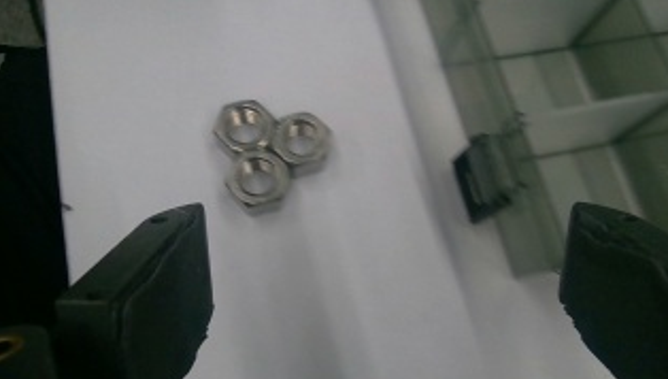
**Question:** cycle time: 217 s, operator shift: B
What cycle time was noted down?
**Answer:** The cycle time noted is 217 s.

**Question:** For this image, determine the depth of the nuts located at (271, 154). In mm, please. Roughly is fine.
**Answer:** 178 millimetres

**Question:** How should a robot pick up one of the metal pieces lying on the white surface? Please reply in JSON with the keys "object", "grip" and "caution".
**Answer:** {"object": "hex nut", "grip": "close the jaws gently on two opposite flat sides", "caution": "avoid knocking the neighbouring nuts that touch it"}

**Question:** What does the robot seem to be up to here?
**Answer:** It seems to be getting ready to pick up small metal parts from a white surface.

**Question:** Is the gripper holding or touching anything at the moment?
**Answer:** Nothing, the jaws are open

